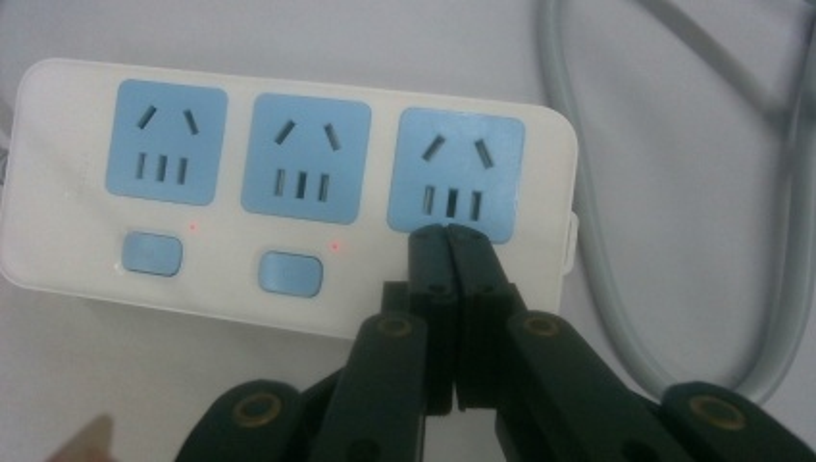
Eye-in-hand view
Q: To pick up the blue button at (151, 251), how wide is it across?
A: ~1.1 centimeters
